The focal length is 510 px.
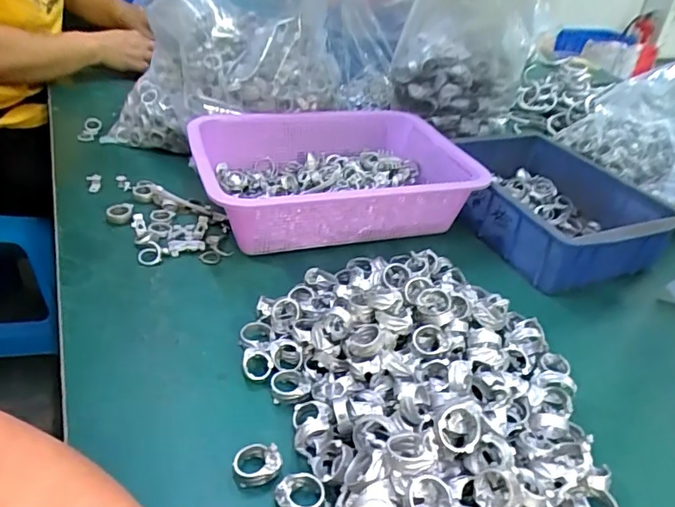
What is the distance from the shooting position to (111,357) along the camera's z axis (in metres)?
0.404

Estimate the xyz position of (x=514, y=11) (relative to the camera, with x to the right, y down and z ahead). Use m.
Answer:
(0.250, -0.343, 0.730)

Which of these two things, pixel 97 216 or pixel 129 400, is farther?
pixel 97 216

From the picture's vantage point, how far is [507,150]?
707mm

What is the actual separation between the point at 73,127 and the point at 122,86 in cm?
17.1

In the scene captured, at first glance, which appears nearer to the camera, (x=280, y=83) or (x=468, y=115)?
(x=280, y=83)

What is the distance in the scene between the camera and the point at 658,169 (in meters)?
0.642

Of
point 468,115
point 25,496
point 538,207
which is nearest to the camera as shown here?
point 25,496

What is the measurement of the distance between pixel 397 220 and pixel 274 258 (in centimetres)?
13.8

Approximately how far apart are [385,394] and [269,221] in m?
0.245

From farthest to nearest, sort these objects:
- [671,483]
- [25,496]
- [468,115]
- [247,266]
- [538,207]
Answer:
1. [468,115]
2. [538,207]
3. [247,266]
4. [671,483]
5. [25,496]

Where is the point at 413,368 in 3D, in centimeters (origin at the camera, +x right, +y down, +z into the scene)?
(5.6, 8.5, 37.9)

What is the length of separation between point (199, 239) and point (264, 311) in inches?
5.50

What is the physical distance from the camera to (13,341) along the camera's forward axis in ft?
3.761

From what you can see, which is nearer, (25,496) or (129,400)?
(25,496)

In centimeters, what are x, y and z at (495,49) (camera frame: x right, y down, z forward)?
(22.4, -28.9, 72.9)

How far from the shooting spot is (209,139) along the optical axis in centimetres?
63.8

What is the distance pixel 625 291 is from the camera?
1.794ft

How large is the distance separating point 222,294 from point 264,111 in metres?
0.262

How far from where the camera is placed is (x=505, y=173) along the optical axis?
27.71 inches

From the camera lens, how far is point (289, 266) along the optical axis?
0.515m

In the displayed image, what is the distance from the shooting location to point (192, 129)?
0.547 meters

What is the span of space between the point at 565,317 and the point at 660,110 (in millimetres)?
378
